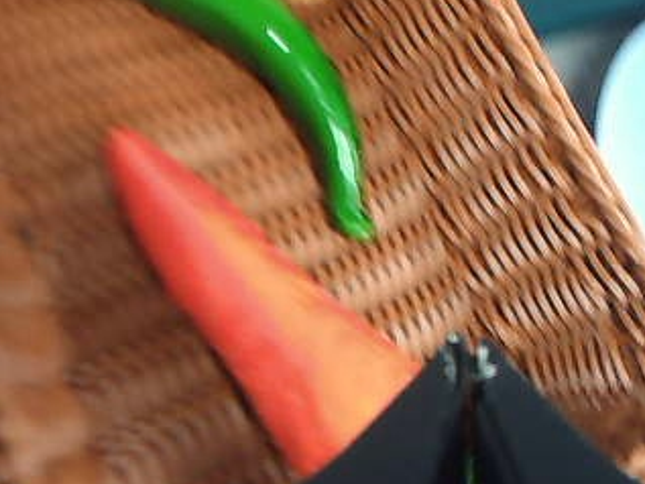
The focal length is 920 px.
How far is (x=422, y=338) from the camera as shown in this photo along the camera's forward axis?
12.18 inches

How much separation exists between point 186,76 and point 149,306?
0.08m

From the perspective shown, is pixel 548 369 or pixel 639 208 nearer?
pixel 548 369

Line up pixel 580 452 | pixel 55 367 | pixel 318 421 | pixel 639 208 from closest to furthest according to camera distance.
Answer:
1. pixel 580 452
2. pixel 318 421
3. pixel 55 367
4. pixel 639 208

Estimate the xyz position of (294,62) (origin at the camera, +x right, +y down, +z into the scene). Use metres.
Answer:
(-0.009, -0.059, 0.303)

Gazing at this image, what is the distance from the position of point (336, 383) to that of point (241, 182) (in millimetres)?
95

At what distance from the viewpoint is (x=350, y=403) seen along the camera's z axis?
0.23 meters

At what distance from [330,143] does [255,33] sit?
0.140 ft

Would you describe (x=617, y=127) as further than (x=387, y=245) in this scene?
Yes

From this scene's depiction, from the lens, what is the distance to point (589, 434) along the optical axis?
28.2cm

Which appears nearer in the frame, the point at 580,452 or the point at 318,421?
the point at 580,452

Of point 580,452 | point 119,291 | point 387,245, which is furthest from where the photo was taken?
point 387,245

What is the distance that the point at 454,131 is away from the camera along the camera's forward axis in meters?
0.32

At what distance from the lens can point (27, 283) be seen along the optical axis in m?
0.27

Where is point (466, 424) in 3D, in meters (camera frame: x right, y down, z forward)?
(0.017, 0.022, 0.112)

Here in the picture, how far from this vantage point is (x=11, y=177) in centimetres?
28.6

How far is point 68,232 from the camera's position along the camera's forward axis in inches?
11.27

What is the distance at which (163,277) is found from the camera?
273 millimetres

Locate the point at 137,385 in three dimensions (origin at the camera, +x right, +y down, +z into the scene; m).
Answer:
(-0.051, 0.040, 0.276)

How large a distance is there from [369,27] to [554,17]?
0.320ft

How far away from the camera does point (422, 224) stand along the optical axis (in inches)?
12.71

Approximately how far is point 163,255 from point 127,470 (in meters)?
0.06

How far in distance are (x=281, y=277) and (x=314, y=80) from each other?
0.254 ft
